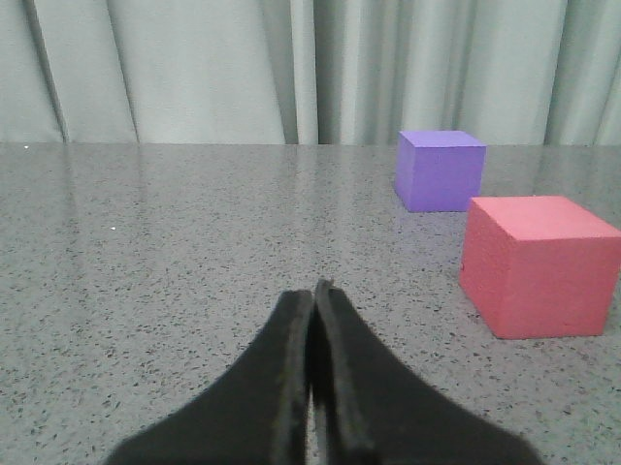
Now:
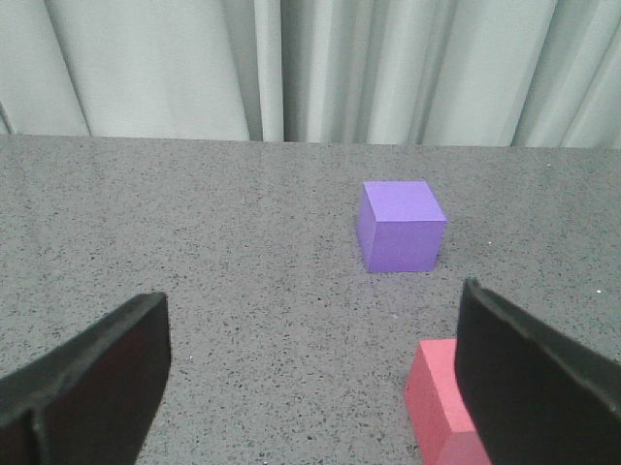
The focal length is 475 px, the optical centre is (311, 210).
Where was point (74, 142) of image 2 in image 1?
[123, 145]
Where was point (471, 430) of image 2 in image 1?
[537, 239]
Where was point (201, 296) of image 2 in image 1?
[241, 224]
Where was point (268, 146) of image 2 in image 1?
[304, 147]
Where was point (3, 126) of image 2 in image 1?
[60, 134]
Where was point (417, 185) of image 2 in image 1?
[453, 132]
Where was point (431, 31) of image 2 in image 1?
[453, 37]
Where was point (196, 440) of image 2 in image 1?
[238, 308]
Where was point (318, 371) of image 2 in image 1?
[364, 268]
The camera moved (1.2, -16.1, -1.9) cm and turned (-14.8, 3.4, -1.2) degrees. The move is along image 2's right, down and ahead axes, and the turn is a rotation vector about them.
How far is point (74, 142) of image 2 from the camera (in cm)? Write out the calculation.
Match in image 1: (123, 145)
Lens distortion: small
Corrected for the turn = (123, 145) rotated by (14.8, -3.4, 1.2) degrees = (77, 4)
Shift in y = 4 - 142 = -138 px
Pixels from centre = 4 - 210 = -206 px
Depth = (focal length * move down - pixels from centre * move ahead) / shift = (475 * (-16.1) - (-206) * (-1.9)) / (-138) = (-7647.5 - 391.4) / (-138) = -8038.9 / (-138) = 58.3 cm
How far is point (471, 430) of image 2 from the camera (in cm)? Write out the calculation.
Match in image 1: (537, 239)
Lens distortion: small
Corrected for the turn = (537, 239) rotated by (14.8, -3.4, 1.2) degrees = (507, 120)
Shift in y = 120 - 430 = -310 px
Pixels from centre = 120 - 210 = -90 px
Depth = (focal length * move down - pixels from centre * move ahead) / shift = (475 * (-16.1) - (-90) * (-1.9)) / (-310) = (-7647.5 - 171) / (-310) = -7818.5 / (-310) = 25.2 cm
